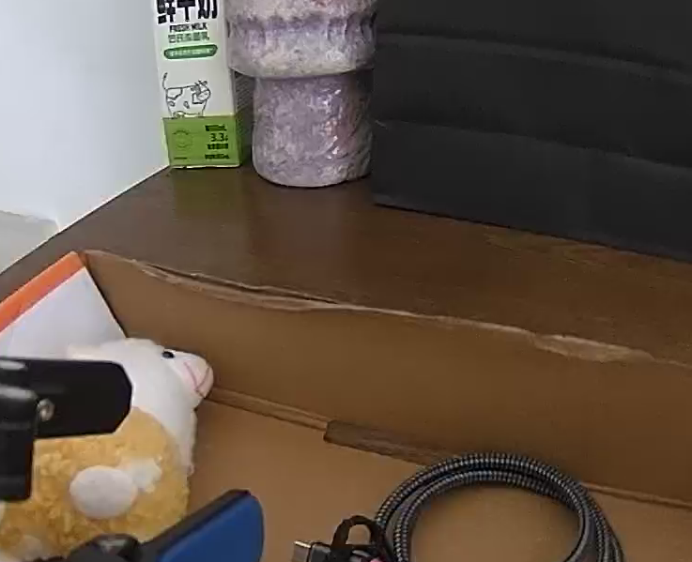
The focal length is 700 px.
Prompt: What's the difference between how far pixel (320, 209) is and how far pixel (140, 354) is from the camera, in centimeters? Number only.
Response: 22.9

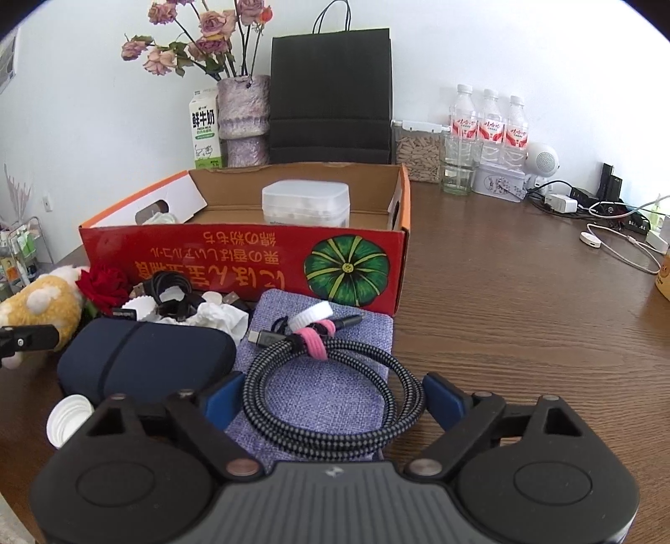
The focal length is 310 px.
Prompt: What's the difference between how far pixel (417, 184) is and how far pixel (499, 263) is from the camera, in centimeters? Number only.
Response: 25.7

